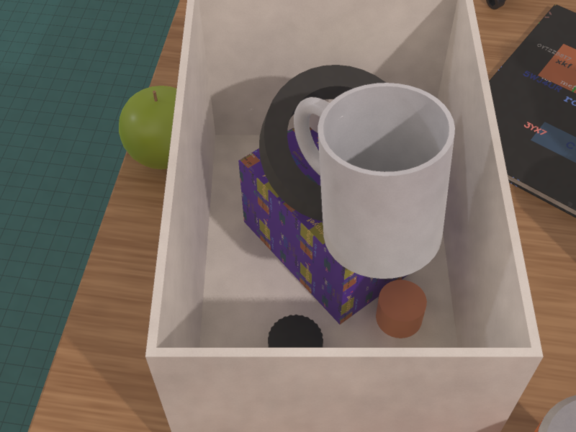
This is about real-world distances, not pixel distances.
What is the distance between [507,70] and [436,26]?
0.165 meters

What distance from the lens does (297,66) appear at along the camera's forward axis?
64.5 centimetres

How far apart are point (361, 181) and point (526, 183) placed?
28.9 cm

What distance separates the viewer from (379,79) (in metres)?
0.562

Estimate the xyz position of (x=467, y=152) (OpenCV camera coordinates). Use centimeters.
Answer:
(12.4, -4.4, 55.6)

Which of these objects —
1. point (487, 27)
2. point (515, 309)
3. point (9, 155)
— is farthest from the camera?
point (9, 155)

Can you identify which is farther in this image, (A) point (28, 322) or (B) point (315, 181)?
(A) point (28, 322)

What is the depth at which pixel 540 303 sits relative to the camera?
61.4cm

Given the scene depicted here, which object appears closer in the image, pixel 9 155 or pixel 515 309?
pixel 515 309

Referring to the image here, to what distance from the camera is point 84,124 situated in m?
1.577

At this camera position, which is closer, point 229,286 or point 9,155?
point 229,286

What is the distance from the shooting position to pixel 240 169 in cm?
59.8

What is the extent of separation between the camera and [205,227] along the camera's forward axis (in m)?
0.633

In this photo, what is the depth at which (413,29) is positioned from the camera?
0.613 metres

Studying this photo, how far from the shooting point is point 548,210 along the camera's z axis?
26.19 inches

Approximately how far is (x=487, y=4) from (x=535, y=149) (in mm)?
197

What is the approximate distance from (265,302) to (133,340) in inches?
4.04

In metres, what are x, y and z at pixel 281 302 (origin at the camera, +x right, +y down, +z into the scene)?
(-0.005, 0.066, 0.613)

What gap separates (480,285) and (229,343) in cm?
19.0

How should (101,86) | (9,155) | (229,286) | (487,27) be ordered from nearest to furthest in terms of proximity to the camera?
(229,286)
(487,27)
(9,155)
(101,86)

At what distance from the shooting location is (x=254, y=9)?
0.598 metres

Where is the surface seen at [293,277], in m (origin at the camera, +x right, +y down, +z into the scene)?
(0.004, 0.048, 0.626)

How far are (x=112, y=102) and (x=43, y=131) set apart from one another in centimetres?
14.7
